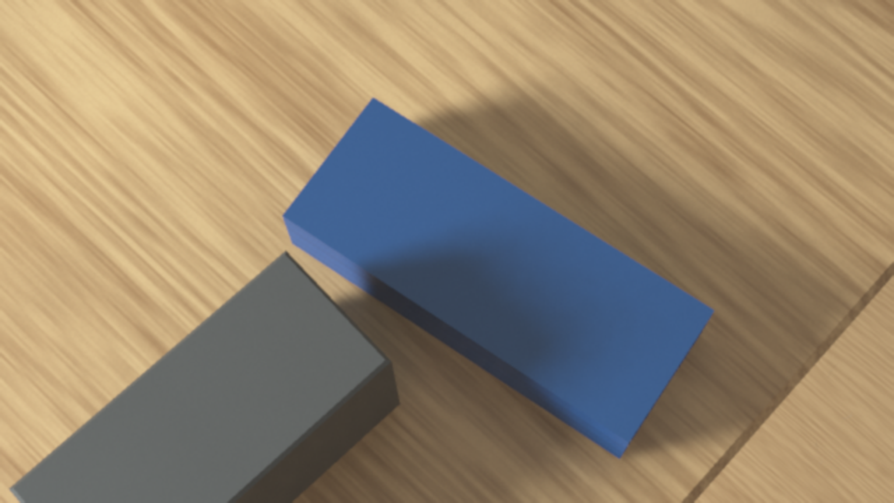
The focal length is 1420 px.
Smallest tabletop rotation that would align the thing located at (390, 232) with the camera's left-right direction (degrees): 34
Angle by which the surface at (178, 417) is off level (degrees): 0
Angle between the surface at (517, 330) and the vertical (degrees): 90
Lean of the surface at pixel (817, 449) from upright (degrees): 90
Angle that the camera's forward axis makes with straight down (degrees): 19
